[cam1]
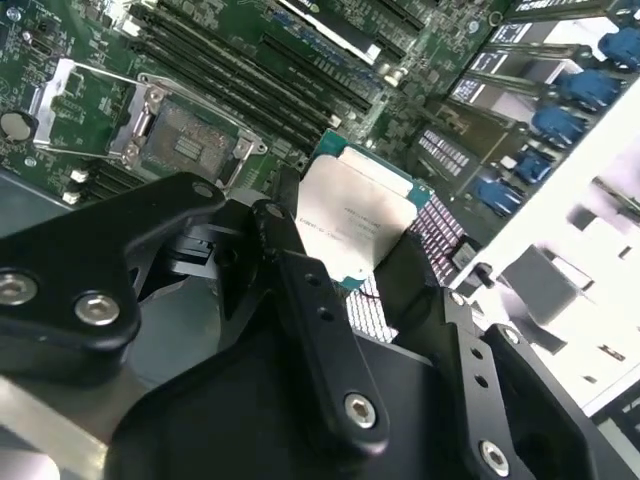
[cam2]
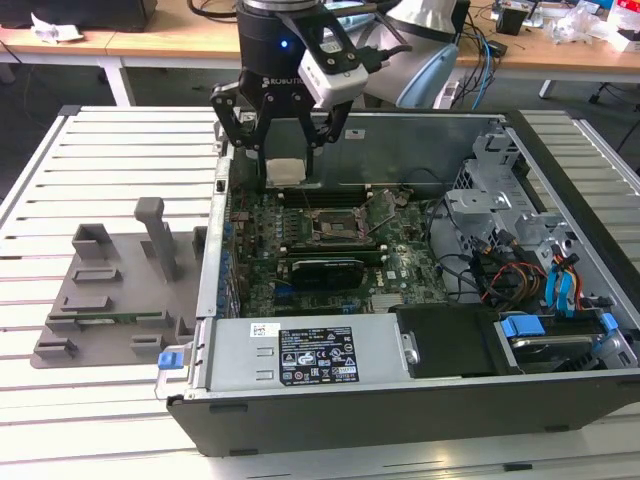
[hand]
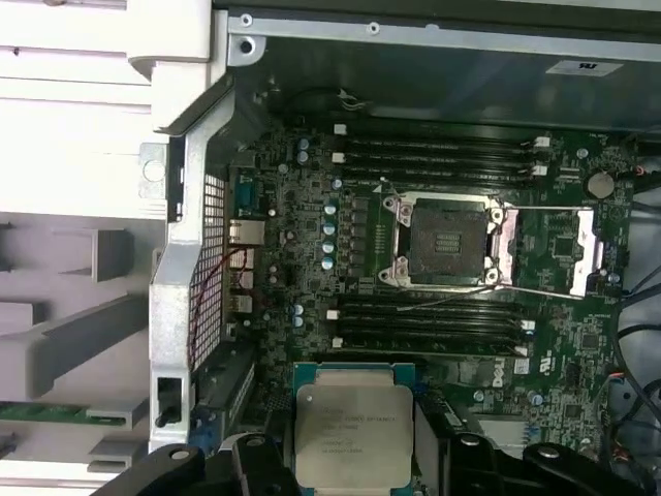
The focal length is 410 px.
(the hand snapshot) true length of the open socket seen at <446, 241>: 13.9 centimeters
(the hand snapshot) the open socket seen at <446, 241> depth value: 31.6 centimeters
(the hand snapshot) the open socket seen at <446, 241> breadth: 6.9 centimeters
